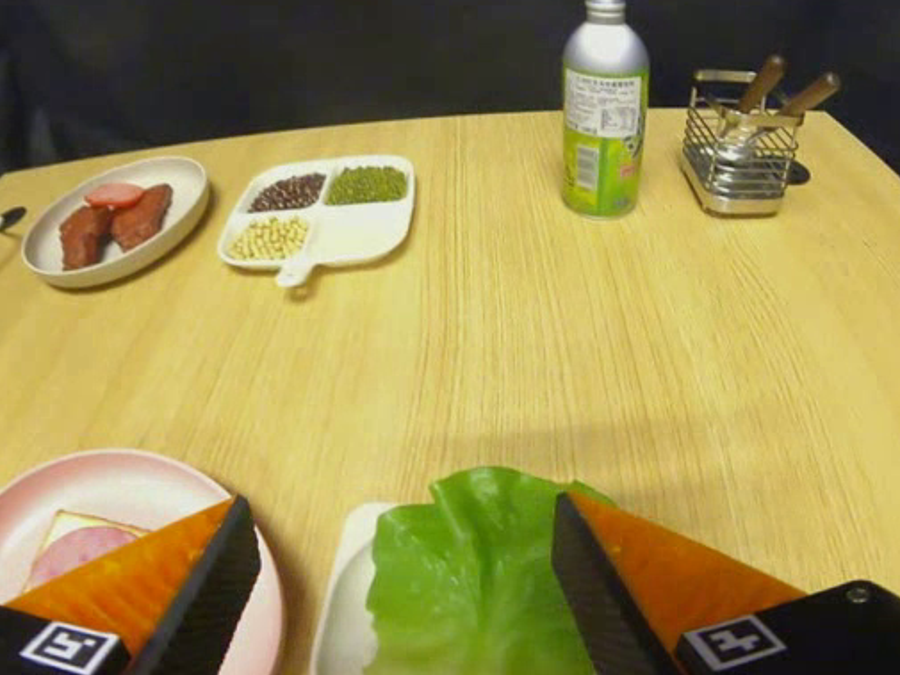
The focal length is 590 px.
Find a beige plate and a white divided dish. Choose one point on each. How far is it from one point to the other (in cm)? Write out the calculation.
Beige plate: pixel (116, 221), depth ≈ 51.5 cm
White divided dish: pixel (319, 216), depth ≈ 47.0 cm
Gap across the image ≈ 21.0 cm
Depth gap = 51.5 - 47.0 = 4.5 cm
Distance = √(gap across the image² + depth gap²) = √(21.0² + 4.5²) = 21.5 cm
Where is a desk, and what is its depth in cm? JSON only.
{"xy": [713, 353], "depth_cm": 31.4}
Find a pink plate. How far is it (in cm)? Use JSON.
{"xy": [107, 497], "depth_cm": 27.0}
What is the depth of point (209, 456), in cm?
30.6
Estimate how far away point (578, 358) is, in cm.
32.9
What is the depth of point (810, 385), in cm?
27.8
